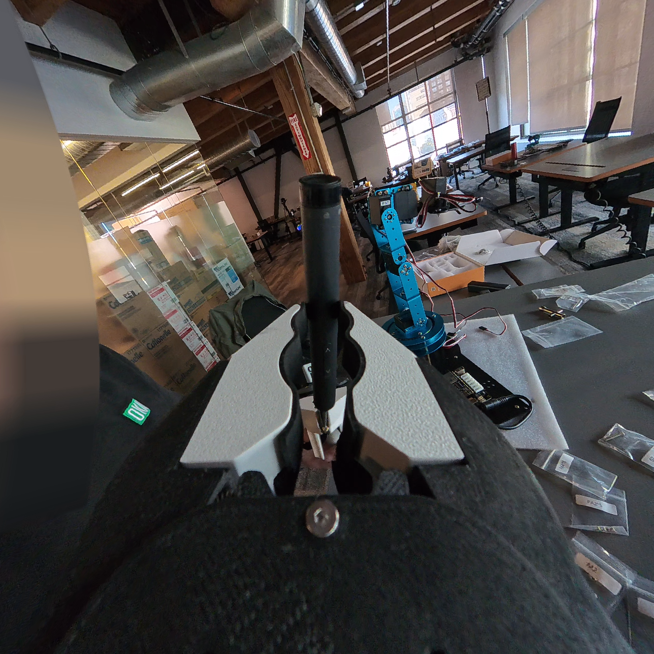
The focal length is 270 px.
> How far does the camera sit from the screwdriver at (320, 283) in inches? No need to be exact. Spell it out.
five inches
> How far does the camera sit from the foam sheet at (509, 357) in inches? No need to be exact. Spell it out.
nineteen inches
> Depth ordering question: point (139, 89) in front of the desk at (584, 375) relative to the camera? Write 1 for yes and 0 for no.
0
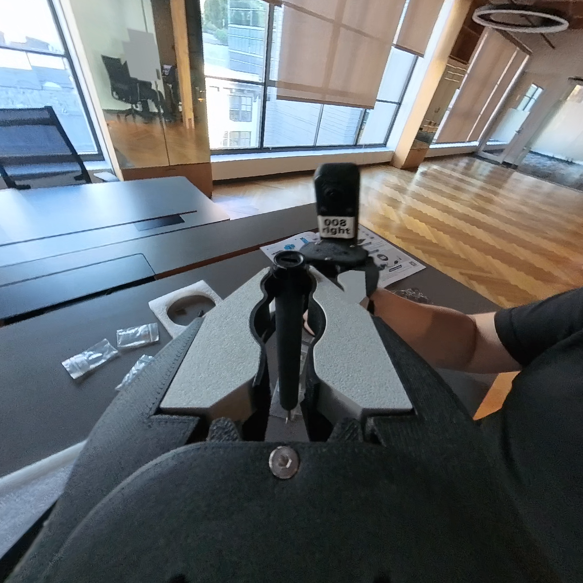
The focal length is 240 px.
> How far does the camera sit from the black electric screwdriver at (287, 347) in inches? No need to be exact. Spell it out.
six inches
> How far does the camera sit from the foam block at (158, 307) in inches? No need to be exact. Spell it out.
eighteen inches
> Depth ordering question: point (395, 189) in front of point (246, 107) relative to the camera? Write 1 for yes and 0 for no.
0
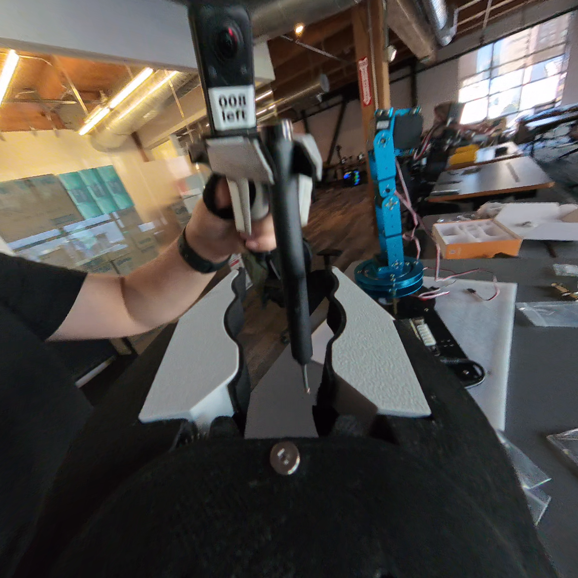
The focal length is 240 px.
> How far does the camera sit from the black board at (438, 344) in inches? No need to be exact. Spell it out.
fourteen inches
> How far does the camera sit from the screwdriver at (297, 297) in inches? No need to be exact. Spell it out.
six inches
> Depth ordering question: the orange box at (475, 247) in front of the white foam sheet at (478, 328) relative to the camera? Write 1 for yes and 0 for no.
0
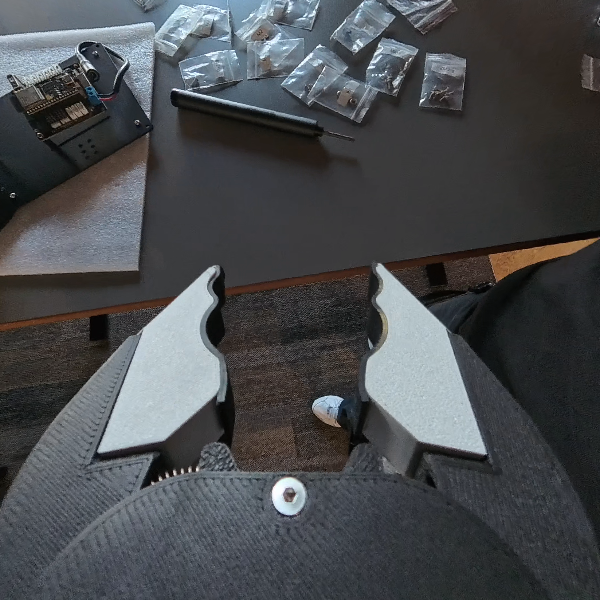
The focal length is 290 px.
> How far does the camera sit from the grey foam sheet at (62, 230) in inches? No need to be exact. Spell it out.
eleven inches
> How far does the camera sit from the black screwdriver at (251, 113) in inches? No need to be exact. Spell it out.
eleven inches
